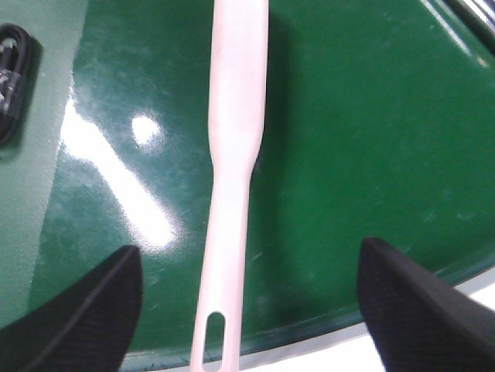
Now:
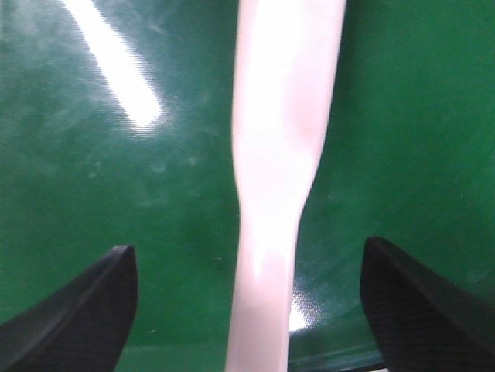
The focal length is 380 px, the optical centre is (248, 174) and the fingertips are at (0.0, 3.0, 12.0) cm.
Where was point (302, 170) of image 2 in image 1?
[247, 142]
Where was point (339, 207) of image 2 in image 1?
[291, 199]
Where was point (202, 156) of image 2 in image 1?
[194, 167]
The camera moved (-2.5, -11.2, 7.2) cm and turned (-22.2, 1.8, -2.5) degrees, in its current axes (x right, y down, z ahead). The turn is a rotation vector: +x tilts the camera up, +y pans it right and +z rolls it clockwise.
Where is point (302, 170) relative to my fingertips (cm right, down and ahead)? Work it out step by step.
Match in image 1: (247, 142)
Lens distortion: small
Without the rotation = (247, 142) rotated by (22.2, -1.8, 2.5) degrees = (239, -20)
Shift in y = -20 - 170 = -190 px
Pixels from centre = -20 - 174 = -194 px
Depth = (focal length * move down - pixels from centre * move ahead) / shift = (380 * (-11.2) - (-194) * 7.2) / (-190) = (-4256 - (-1396.8)) / (-190) = -2859.2 / (-190) = 15.0 cm
Right of the camera = (x - centre x) * depth / focal length = (302 - 248) * 15.0 / 380 = 2.1 cm
Down from the camera = (y - centre y) * depth / focal length = (170 - 174) * 15.0 / 380 = -0.2 cm
Offset = (right, down, depth) - fingertips = (2.1, -0.2, 15.0) - (0.0, 3.0, 12.0) = (2.1, -3.2, 3.0) cm
Would the fingertips close on that exact spot? no
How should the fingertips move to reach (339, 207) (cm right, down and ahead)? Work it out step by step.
Match in image 1: (291, 199)
Lens distortion: small
Without the rotation = (291, 199) rotated by (22.2, -1.8, 2.5) degrees = (283, 49)
Shift in y = 49 - 207 = -158 px
Pixels from centre = 49 - 174 = -125 px
Depth = (focal length * move down - pixels from centre * move ahead) / shift = (380 * (-11.2) - (-125) * 7.2) / (-158) = (-4256 - (-900)) / (-158) = -3356 / (-158) = 21.2 cm
Right of the camera = (x - centre x) * depth / focal length = (339 - 248) * 21.2 / 380 = 5.1 cm
Down from the camera = (y - centre y) * depth / focal length = (207 - 174) * 21.2 / 380 = 1.8 cm
Offset = (right, down, depth) - fingertips = (5.1, 1.8, 21.2) - (0.0, 3.0, 12.0) = (5.1, -1.2, 9.2) cm
Would the fingertips close on that exact spot? no
